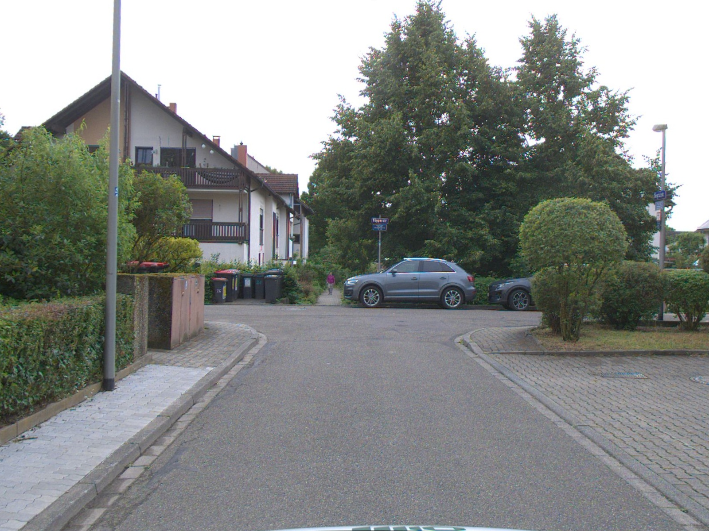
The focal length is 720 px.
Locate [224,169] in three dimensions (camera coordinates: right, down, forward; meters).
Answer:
(-7.31, -5.14, 40.46)

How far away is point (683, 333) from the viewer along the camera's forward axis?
47.7ft

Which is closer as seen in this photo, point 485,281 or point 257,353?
point 257,353

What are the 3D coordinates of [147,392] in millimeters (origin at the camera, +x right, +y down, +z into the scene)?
(-2271, 1325, 7910)

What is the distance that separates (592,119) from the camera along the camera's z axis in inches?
1083

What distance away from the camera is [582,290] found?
1254 cm

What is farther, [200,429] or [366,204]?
[366,204]

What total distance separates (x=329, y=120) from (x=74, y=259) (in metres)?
21.4

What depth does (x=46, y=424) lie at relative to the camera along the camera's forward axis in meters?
6.29

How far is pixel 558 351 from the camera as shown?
39.6ft

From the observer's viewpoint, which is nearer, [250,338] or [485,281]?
[250,338]

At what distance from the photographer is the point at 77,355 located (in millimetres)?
7083

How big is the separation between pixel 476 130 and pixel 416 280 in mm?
9927

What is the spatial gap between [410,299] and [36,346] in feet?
57.0

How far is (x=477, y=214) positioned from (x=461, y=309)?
6.61m

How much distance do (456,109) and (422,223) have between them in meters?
4.07

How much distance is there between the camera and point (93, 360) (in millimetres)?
7516

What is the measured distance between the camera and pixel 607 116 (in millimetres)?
27131

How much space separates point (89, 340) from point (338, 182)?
22.1 m

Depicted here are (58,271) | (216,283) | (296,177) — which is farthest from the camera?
(296,177)

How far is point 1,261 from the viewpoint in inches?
299

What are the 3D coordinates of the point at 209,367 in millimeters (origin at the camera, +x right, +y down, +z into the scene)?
(-2005, 1345, 9960)

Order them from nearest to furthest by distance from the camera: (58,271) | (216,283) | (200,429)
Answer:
(200,429) < (58,271) < (216,283)
